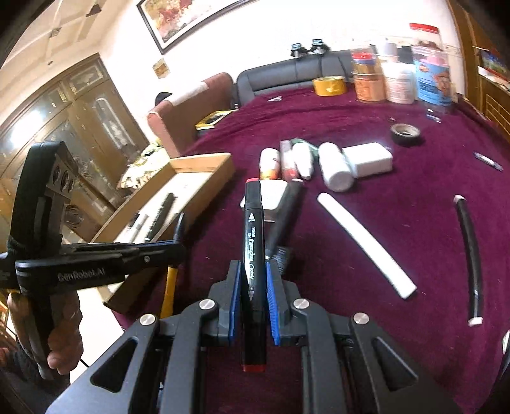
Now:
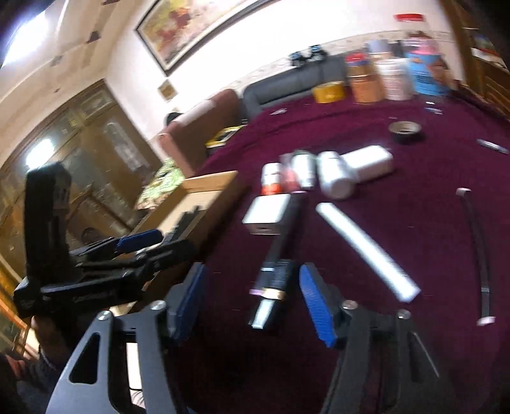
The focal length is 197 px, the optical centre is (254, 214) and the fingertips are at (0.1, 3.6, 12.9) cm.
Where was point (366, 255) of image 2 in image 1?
[365, 249]
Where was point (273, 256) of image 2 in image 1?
[270, 243]
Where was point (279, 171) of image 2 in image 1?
[275, 157]
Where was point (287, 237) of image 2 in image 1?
[285, 225]
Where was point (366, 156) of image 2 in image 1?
[366, 152]
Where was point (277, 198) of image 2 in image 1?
[274, 184]
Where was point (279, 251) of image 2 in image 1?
[276, 238]
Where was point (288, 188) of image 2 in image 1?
[285, 175]
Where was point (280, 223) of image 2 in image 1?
[277, 211]
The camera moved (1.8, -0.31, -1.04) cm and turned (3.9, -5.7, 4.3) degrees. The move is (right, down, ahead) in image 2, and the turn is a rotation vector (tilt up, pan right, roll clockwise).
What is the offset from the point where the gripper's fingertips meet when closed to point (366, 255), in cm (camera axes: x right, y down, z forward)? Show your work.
In image 1: (365, 249)
Lens distortion: noticeable, but triangulation still works here
Corrected for the turn = (365, 249) rotated by (-3.9, 5.7, -4.3) degrees = (397, 256)
Disparity in x = 397 - 366 = 31 px
Pixels from centre = 397 - 254 = 143 px
Depth = (focal length * move right - pixels from centre * move ahead) / disparity = (197 * 1.8 - 143 * (-1.04)) / 31 = (354.6 - (-148.72)) / 31 = 503.32 / 31 = 16.2 cm
Right of the camera ≈ 10.7 cm
Down from the camera ≈ 3.9 cm
Offset = (right, down, depth) - fingertips = (10.7, 3.9, 16.2) - (0.1, 3.6, 12.9) = (10.6, 0.3, 3.3) cm
If I closed now, would that point be between the fingertips? no
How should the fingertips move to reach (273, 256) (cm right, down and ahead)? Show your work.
In image 1: (270, 243)
Lens distortion: small
Corrected for the turn = (270, 243) rotated by (-3.9, 5.7, -4.3) degrees = (293, 255)
Disparity in x = 293 - 273 = 20 px
Pixels from centre = 293 - 254 = 39 px
Depth = (focal length * move right - pixels from centre * move ahead) / disparity = (197 * 1.8 - 39 * (-1.04)) / 20 = (354.6 - (-40.56)) / 20 = 395.16 / 20 = 19.8 cm
Right of the camera = (x - centre x) * depth / focal length = (273 - 254) * 19.8 / 197 = 1.9 cm
Down from the camera = (y - centre y) * depth / focal length = (256 - 214) * 19.8 / 197 = 4.2 cm
Offset = (right, down, depth) - fingertips = (1.9, 4.2, 19.8) - (0.1, 3.6, 12.9) = (1.8, 0.6, 6.9) cm
If I closed now, would that point be between the fingertips? no
